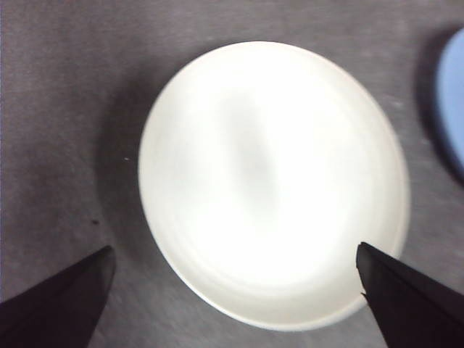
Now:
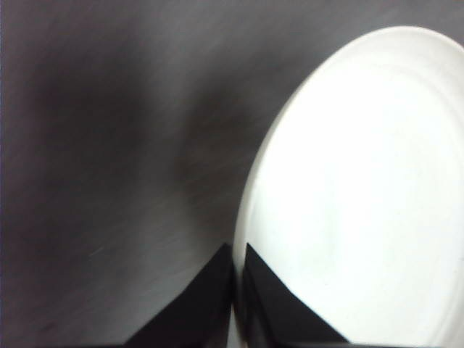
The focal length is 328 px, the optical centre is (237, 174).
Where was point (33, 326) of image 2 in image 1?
[80, 224]
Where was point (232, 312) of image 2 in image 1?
on the gripper
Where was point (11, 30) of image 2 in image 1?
out of view
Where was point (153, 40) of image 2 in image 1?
out of view
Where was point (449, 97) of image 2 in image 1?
out of view
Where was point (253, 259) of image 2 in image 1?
on the gripper
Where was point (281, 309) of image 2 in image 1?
on the gripper
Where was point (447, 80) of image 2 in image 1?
out of view
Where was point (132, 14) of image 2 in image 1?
out of view
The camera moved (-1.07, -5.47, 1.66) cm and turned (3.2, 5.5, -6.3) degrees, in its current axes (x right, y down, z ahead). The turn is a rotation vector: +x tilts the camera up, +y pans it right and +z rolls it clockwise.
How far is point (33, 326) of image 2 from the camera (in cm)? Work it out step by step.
Same point in image 1: (80, 224)
Lens distortion: small
Without the rotation = (80, 224) rotated by (-3.2, -5.5, 6.3) degrees = (32, 226)
Parallax in y = 226 - 326 = -100 px
Pixels from centre = 226 - 174 = 52 px
Depth = (focal length * move down - pixels from centre * move ahead) / parallax = (328 * (-5.47) - 52 * 1.66) / (-100) = (-1794.16 - 86.32) / (-100) = -1880.48 / (-100) = 18.8 cm
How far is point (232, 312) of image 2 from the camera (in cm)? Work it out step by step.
Same point in image 1: it moves with the camera, so can't triangulate
Depth by eye ≈ 11.5 cm
